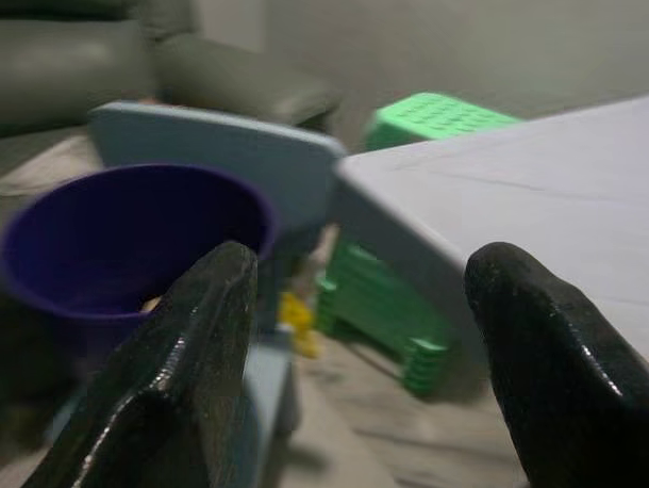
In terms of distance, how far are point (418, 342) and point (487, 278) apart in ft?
2.819

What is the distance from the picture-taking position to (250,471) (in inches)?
23.30

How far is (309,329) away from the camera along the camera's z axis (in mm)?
1134

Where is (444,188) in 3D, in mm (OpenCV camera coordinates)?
(76, -36, 274)

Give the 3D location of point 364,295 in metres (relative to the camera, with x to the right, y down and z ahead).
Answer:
(0.091, 0.118, 0.985)

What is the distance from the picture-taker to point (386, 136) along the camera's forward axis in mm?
832

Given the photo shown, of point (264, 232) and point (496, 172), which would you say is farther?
point (264, 232)

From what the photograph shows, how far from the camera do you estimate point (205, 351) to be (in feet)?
0.215

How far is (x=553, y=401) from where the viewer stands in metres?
0.068

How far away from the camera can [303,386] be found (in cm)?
101.0

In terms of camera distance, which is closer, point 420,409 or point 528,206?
point 528,206

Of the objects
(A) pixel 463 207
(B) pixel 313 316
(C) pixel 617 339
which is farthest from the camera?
(B) pixel 313 316

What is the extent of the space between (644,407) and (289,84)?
3.129 ft

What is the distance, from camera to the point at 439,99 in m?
0.912

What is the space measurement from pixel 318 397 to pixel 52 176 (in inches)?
28.55

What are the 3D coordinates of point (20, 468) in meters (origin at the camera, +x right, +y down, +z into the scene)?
(-0.587, 0.433, 0.840)

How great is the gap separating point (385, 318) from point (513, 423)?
2.969 feet

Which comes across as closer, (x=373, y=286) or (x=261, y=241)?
(x=261, y=241)

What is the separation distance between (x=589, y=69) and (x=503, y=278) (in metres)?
0.960

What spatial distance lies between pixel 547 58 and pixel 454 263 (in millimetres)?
859

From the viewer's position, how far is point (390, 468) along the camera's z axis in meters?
0.875

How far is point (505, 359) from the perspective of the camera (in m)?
0.083

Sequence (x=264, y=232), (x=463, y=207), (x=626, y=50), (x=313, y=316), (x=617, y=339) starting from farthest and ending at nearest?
(x=313, y=316) > (x=626, y=50) > (x=264, y=232) > (x=463, y=207) > (x=617, y=339)
